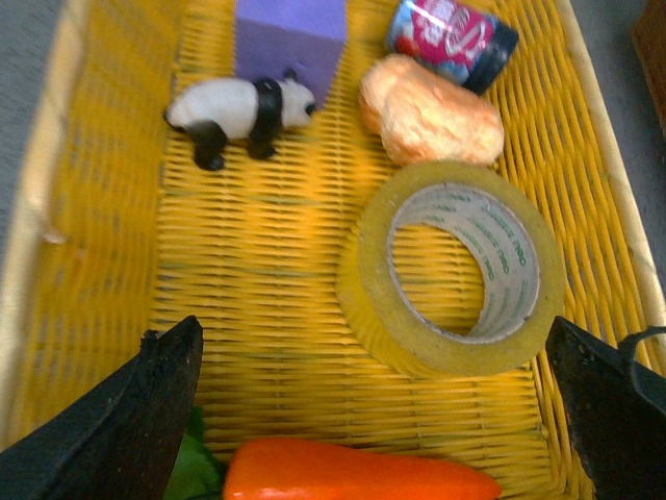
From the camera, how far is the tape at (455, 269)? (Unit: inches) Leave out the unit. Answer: 10.1
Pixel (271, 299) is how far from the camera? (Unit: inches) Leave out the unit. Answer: 9.0
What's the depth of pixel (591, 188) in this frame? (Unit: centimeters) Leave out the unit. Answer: 23.9
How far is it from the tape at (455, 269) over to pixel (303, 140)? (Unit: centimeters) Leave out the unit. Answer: 12.6
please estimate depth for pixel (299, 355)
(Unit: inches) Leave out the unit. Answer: 8.7
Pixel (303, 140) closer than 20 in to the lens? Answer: Yes.
